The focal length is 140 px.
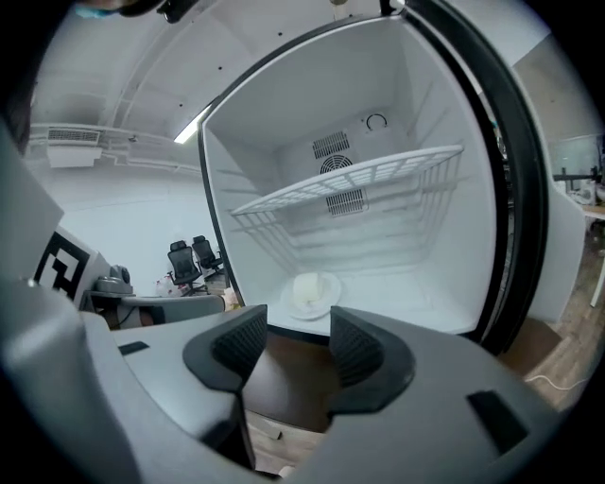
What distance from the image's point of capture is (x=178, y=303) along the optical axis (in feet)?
0.324

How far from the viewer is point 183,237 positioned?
310.5 centimetres

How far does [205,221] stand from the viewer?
3548 millimetres

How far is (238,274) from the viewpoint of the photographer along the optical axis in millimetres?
255

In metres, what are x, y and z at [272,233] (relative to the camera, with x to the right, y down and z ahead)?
(-0.073, -0.018, 0.355)

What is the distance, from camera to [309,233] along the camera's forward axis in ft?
1.303

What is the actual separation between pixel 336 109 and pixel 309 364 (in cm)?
49.4

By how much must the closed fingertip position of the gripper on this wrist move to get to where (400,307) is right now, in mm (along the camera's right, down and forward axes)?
(164, 54, 81)

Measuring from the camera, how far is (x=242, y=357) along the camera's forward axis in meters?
0.060

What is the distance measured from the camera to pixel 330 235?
0.373 m

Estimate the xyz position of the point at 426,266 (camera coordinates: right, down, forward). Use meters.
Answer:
(0.279, 0.058, 0.255)

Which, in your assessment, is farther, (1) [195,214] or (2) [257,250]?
(1) [195,214]

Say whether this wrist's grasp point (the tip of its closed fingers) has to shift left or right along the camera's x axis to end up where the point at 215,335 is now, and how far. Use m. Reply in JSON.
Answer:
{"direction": "left", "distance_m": 0.029}

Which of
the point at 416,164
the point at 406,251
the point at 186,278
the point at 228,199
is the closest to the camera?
the point at 416,164

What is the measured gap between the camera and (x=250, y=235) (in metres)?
0.292

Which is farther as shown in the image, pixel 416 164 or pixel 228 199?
pixel 228 199

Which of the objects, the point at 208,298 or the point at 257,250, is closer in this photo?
the point at 208,298

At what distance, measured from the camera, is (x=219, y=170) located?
0.240 meters

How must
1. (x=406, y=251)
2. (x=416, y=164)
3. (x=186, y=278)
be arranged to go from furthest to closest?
(x=186, y=278), (x=406, y=251), (x=416, y=164)

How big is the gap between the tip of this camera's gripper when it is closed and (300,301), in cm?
19.4

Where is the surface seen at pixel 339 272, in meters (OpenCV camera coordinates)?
(0.104, 0.089, 0.376)

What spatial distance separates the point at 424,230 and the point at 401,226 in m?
0.054

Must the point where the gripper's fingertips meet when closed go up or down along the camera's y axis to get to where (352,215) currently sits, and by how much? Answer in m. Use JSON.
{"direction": "up", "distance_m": 0.114}

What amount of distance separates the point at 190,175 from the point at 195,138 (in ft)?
3.442

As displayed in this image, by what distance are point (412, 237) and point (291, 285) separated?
12.52 inches

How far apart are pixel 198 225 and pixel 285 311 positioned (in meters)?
4.236

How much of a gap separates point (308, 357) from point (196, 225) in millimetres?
4310
